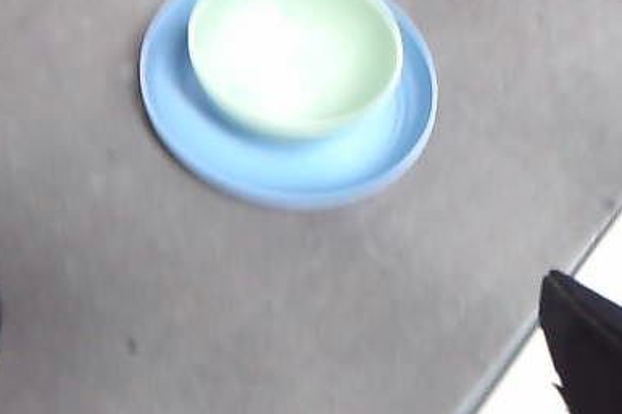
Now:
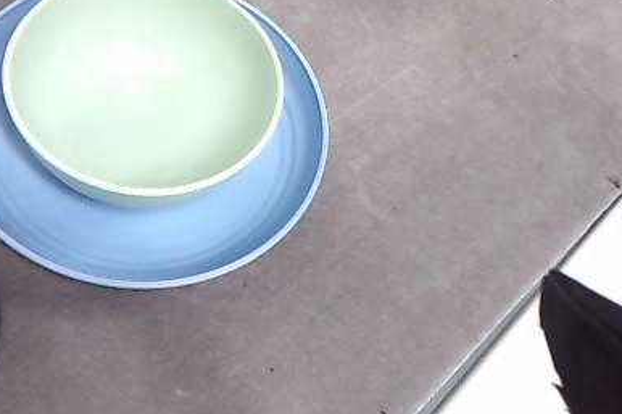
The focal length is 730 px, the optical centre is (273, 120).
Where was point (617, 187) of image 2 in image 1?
[612, 208]
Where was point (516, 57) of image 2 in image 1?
[507, 89]
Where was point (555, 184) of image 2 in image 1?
[551, 212]
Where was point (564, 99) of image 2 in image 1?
[556, 125]
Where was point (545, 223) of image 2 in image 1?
[544, 251]
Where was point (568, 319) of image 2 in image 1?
on the gripper
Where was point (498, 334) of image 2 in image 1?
[506, 364]
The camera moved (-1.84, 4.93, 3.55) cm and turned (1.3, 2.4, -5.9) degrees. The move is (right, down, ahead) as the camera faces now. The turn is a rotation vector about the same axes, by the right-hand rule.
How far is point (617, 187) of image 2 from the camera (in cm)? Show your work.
Same point in image 1: (612, 208)
Lens distortion: small
Corrected for the turn = (612, 208) rotated by (-1.3, -2.4, 5.9) degrees = (565, 255)
Parallax in y = 255 - 187 = 68 px
Pixels from centre = 255 - 120 = 135 px
Depth = (focal length · move down - pixels from centre · move ahead) / parallax = (730 · 4.93 - 135 · 3.55) / 68 = (3598.9 - 479.25) / 68 = 3119.65 / 68 = 45.9 cm
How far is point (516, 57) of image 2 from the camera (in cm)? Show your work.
Same point in image 1: (507, 89)
Lens distortion: small
Corrected for the turn = (507, 89) rotated by (-1.3, -2.4, 5.9) degrees = (475, 128)
Parallax in y = 128 - 57 = 71 px
Pixels from centre = 128 - 120 = 8 px
Depth = (focal length · move down - pixels from centre · move ahead) / parallax = (730 · 4.93 - 8 · 3.55) / 71 = (3598.9 - 28.4) / 71 = 3570.5 / 71 = 50.3 cm
